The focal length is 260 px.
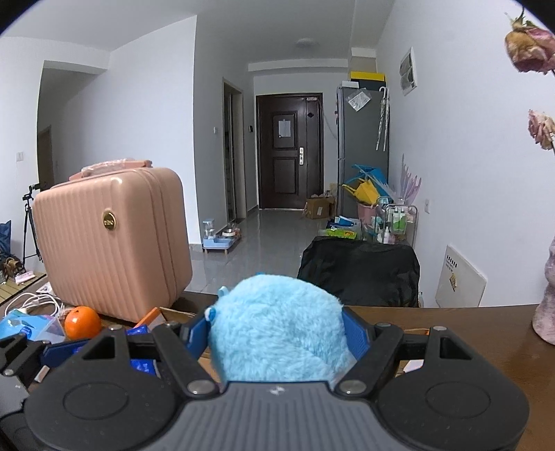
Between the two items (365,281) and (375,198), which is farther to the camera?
(375,198)

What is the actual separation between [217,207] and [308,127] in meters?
2.233

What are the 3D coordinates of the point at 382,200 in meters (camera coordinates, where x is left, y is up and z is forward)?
(-0.847, 0.407, 1.962)

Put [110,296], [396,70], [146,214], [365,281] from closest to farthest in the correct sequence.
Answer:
[146,214] → [110,296] → [365,281] → [396,70]

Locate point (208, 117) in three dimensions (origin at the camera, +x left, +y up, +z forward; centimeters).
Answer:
(77.8, 148.5, 253.6)

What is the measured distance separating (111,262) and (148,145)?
2640mm

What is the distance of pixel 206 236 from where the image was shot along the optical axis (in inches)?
110.06

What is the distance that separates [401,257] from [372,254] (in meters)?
0.118

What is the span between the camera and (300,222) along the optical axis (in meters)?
3.861

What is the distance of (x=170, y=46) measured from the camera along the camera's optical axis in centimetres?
192.8

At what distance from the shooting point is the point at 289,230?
347.5 centimetres

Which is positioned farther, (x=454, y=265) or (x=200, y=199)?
(x=200, y=199)

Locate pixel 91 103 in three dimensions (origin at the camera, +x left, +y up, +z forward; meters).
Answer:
(2.422, 1.910, 2.278)

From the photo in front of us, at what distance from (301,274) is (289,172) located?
365.1 centimetres

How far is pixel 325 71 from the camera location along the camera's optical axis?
352.2cm

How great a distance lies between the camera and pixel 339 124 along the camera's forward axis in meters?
2.442

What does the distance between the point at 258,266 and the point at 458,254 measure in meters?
1.811

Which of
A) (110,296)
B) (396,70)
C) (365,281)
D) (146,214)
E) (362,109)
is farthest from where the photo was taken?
(362,109)

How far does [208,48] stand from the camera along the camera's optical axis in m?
2.196

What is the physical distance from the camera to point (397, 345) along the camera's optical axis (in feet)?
0.251

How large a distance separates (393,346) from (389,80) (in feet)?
9.413

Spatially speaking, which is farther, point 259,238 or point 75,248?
point 259,238

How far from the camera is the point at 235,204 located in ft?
12.197
